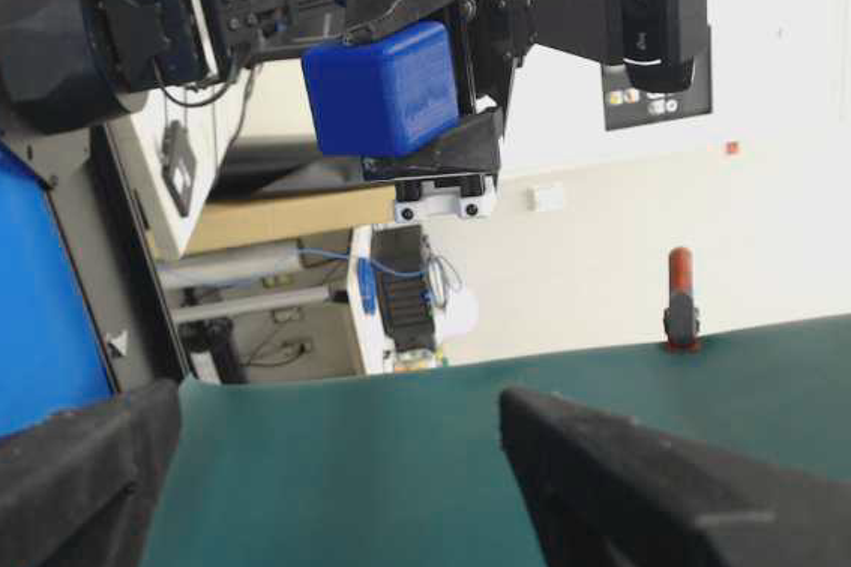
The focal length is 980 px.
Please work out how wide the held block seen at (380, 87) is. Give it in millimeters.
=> approx. 53 millimeters
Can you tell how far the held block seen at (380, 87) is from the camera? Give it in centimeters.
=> approx. 32.1 centimeters
